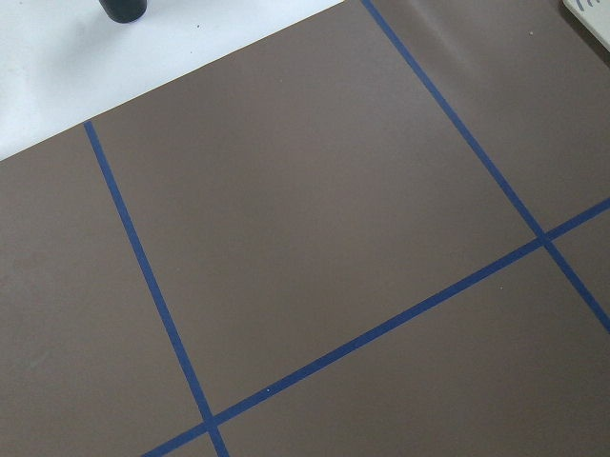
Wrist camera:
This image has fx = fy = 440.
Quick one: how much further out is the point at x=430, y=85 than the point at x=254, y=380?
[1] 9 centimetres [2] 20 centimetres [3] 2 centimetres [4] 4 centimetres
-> [1] 9 centimetres
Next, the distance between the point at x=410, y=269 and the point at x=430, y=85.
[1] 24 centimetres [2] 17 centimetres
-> [1] 24 centimetres
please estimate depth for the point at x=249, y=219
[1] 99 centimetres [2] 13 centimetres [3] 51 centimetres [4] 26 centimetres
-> [3] 51 centimetres
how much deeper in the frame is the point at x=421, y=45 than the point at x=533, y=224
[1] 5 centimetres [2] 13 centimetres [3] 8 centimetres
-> [3] 8 centimetres
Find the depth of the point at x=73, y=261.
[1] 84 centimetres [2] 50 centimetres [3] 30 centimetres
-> [2] 50 centimetres
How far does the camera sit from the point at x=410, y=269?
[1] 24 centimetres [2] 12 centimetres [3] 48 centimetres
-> [3] 48 centimetres
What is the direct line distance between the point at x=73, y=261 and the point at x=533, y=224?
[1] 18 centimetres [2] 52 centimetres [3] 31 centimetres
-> [2] 52 centimetres
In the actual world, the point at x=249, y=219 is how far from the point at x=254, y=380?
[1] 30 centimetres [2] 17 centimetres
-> [2] 17 centimetres
